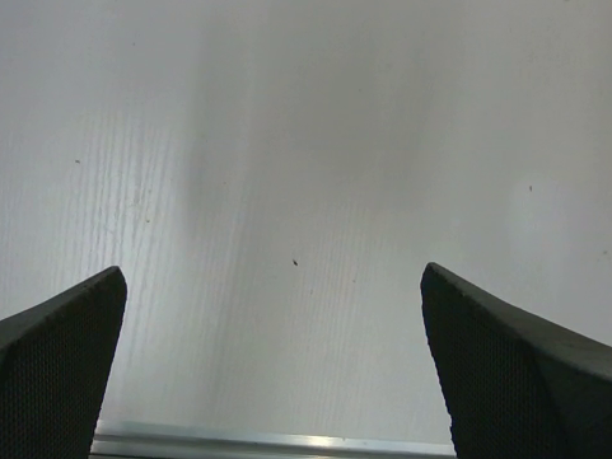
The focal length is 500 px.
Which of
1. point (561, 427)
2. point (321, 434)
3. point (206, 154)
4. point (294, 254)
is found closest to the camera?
point (561, 427)

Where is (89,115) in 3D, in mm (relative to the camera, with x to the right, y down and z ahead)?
(-140, -74, 311)

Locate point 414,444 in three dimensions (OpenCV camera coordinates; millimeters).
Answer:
(83, 166, 394)

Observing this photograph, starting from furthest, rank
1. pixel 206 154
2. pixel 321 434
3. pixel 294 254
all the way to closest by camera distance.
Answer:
pixel 321 434, pixel 294 254, pixel 206 154

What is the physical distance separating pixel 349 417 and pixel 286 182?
0.600 ft

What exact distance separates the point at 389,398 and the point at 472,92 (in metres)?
0.234

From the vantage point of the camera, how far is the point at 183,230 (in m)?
0.334

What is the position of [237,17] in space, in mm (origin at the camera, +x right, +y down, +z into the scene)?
(-45, -140, 320)

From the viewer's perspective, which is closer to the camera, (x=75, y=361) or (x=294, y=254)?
(x=75, y=361)

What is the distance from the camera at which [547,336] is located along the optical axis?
9.4cm

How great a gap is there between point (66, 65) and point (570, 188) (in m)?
0.368

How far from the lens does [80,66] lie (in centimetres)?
30.6

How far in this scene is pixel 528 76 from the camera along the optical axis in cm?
36.5

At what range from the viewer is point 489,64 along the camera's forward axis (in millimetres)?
358

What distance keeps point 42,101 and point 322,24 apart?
0.190 metres

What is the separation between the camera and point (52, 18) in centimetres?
29.8

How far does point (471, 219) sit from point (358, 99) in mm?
122

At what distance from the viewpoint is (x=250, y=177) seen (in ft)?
1.107

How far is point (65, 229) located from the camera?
31.9 centimetres

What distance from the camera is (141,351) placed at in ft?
1.121

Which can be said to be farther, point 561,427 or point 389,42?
point 389,42

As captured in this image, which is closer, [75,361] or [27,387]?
[27,387]
